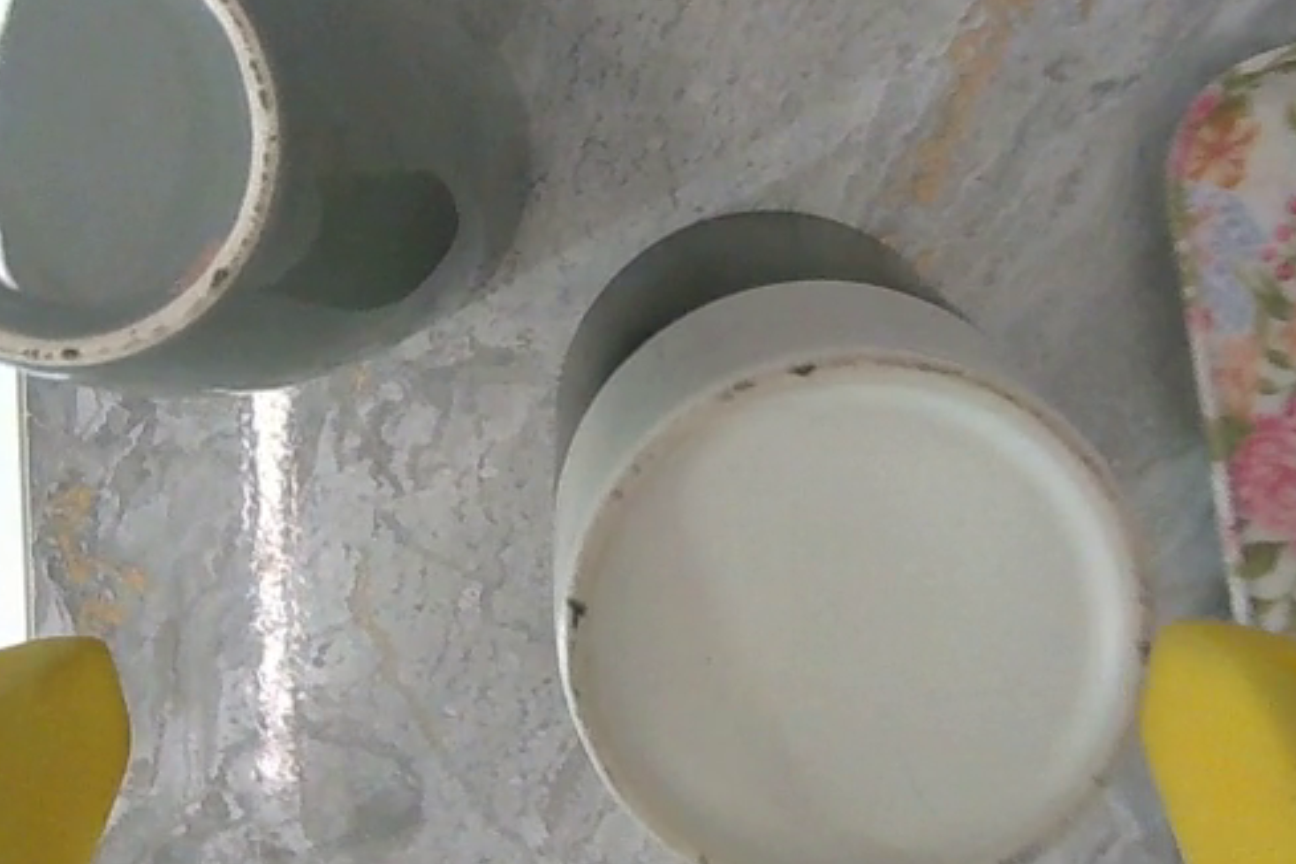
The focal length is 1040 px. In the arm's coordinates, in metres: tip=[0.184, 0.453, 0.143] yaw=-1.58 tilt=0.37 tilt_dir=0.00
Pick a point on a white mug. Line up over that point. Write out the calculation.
White mug: pixel (849, 618)
Where the gripper would land: (634, 587)
Gap right in the picture ≈ 0.024 m
Gap up in the picture ≈ -0.004 m
Picture right, in the arm's axes = (cos(yaw), sin(yaw)) = (cos(-1.58), sin(-1.58)) = (-0.009, -1.000)
Picture up, in the arm's axes = (-sin(yaw), cos(yaw)) = (1.000, -0.009)
Move = gap right × picture right + gap up × picture up = 0.024 × (-0.009, -1.000) + (-0.004) × (1.000, -0.009) = (-0.004, -0.024) m
Goal = tip + move = (0.184, 0.453) + (-0.004, -0.024) = (0.180, 0.429) m
Length of the move = √((-0.004)² + (-0.024)²) = 0.024 m
Lined up already (within 0.02 m)? 0.024 ≥ 0.02, so no
